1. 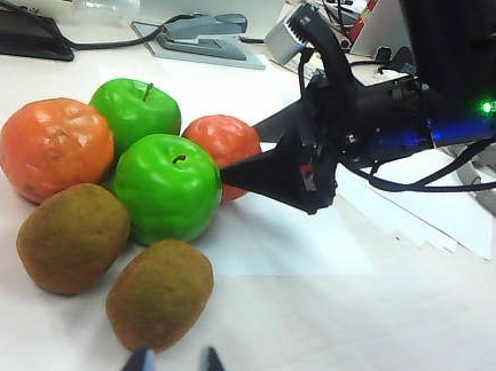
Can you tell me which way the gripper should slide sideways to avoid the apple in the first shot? Right
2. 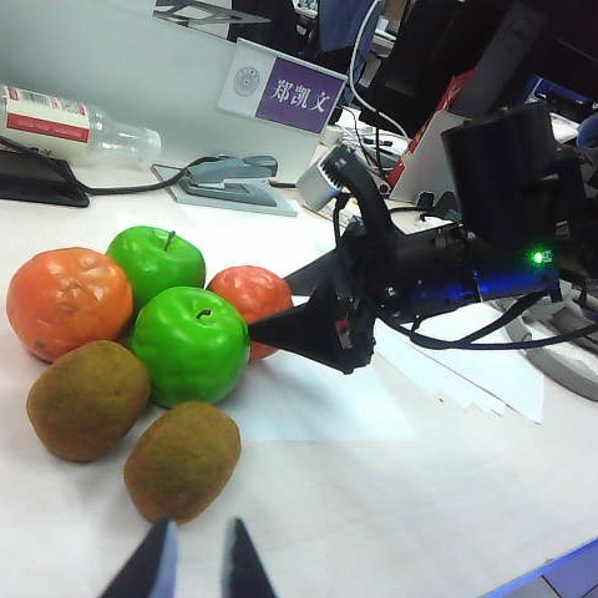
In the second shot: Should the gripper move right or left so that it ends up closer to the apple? Left
